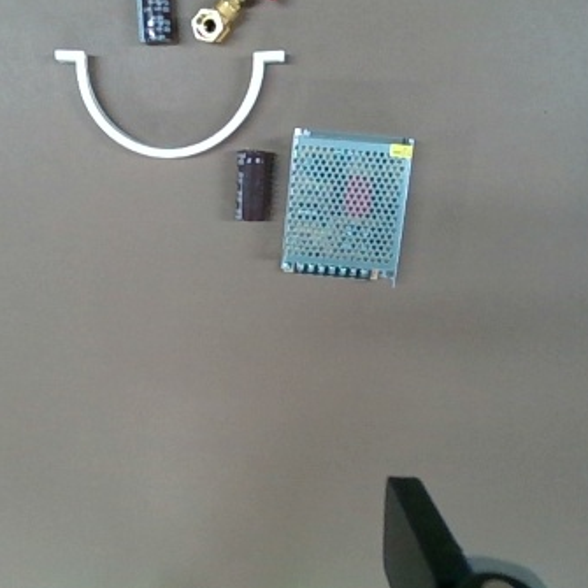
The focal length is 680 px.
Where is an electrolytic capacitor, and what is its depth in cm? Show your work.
Position in the image: (253, 183)
Endpoints: (255, 150), (255, 220)
Apparent size = 220 - 150 = 70 px
Actual size ≈ 6.2 cm
Distance from the camera = focal length * actual size / apparent size = 680 * 6.2 / 70 = 60.2 cm
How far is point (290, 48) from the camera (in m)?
0.59
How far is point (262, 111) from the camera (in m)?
0.61
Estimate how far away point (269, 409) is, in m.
0.67
